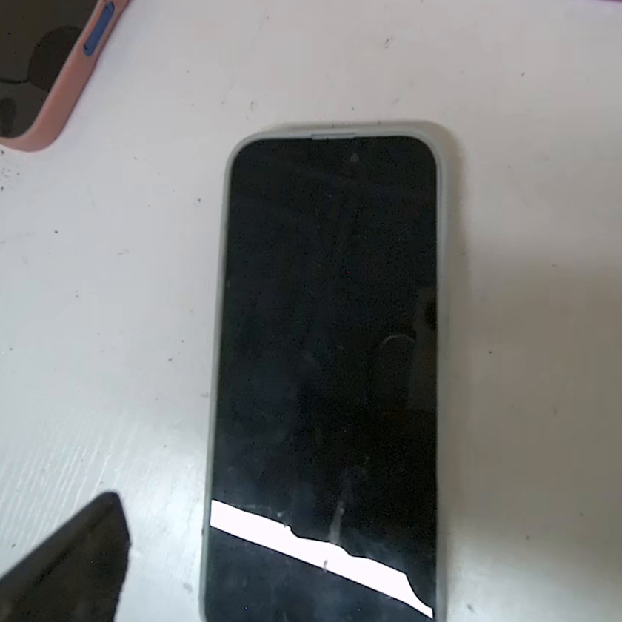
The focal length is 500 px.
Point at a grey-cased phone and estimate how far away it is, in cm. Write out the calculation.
Position in the image: (327, 391)
Opposite edges: (213, 396), (437, 397)
Span in pixels = sqrt((437 - 213)**2 + (397 - 396)**2) = 224 px
Physical span ~ 7.1 cm
Distance = focal length * physical span / span in pixels = 500 * 7.1 / 224 = 15.8 cm
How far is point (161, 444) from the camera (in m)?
0.168
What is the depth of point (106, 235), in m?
0.183
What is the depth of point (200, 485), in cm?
16.5
